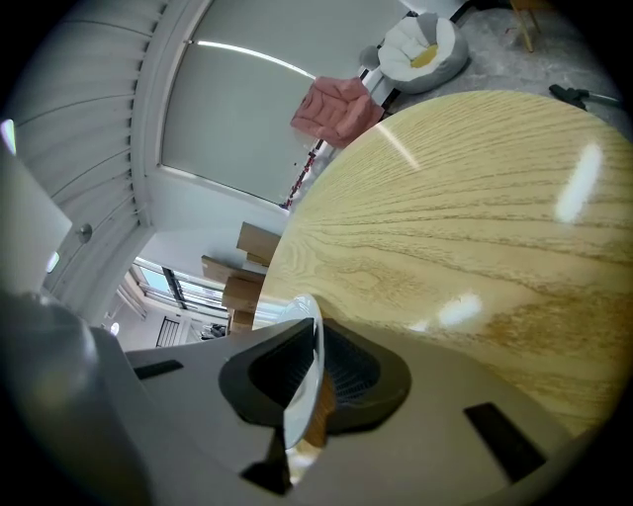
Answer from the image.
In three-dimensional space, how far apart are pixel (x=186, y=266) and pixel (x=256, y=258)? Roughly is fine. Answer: The segment joining pixel (x=186, y=266) and pixel (x=256, y=258) has a length of 142 centimeters.
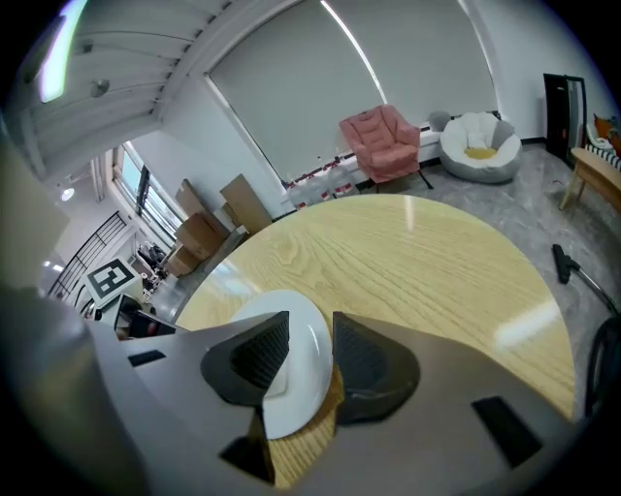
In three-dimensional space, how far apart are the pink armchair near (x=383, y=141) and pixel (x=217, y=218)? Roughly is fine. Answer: The segment joining the pink armchair near (x=383, y=141) and pixel (x=217, y=218) has a length of 237 centimeters.
